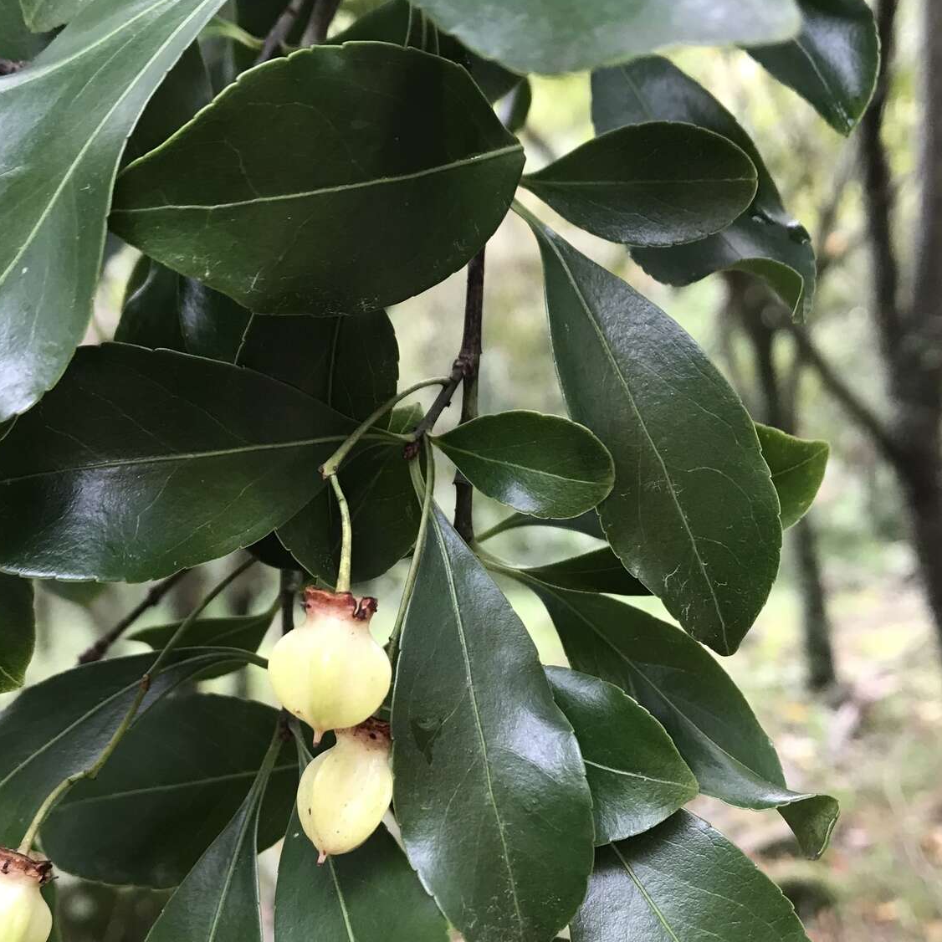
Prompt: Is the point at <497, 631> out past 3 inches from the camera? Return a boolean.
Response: True

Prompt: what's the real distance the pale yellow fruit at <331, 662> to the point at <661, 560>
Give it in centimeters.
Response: Roughly 4.3 centimeters in a straight line.

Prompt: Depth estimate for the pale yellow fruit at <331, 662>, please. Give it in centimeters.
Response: Somewhere near 14.1 centimeters.

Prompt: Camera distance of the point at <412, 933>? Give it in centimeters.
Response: That's 14.7 centimeters.

